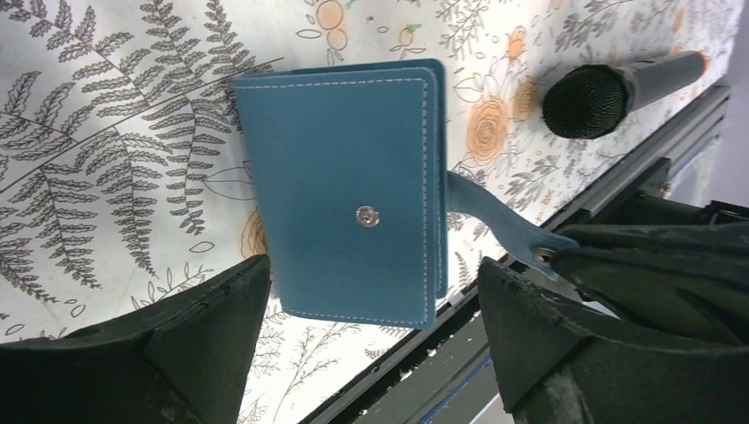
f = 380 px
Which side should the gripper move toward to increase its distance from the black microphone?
Left.
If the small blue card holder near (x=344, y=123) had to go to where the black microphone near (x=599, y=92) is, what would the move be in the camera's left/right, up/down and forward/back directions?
Right: 15.0 centimetres; up: 4.5 centimetres; forward: 10.4 centimetres.
